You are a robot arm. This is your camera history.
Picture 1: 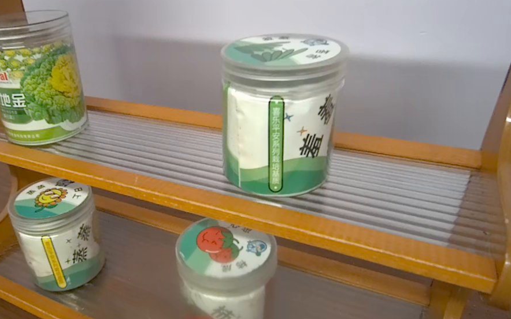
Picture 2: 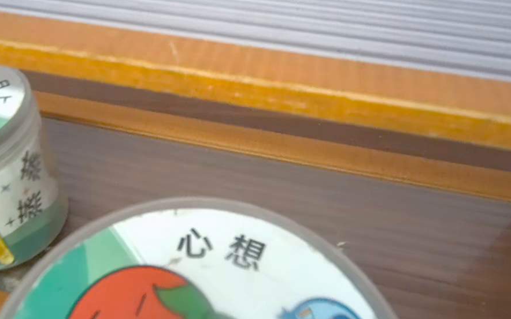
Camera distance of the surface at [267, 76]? 0.120 m
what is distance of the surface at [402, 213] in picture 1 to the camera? 0.275 m
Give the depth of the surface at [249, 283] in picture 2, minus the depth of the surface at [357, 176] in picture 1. -0.236 m
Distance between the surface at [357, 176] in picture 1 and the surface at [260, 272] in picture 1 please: 0.100 m
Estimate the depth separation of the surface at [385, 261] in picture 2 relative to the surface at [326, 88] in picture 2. 0.152 m
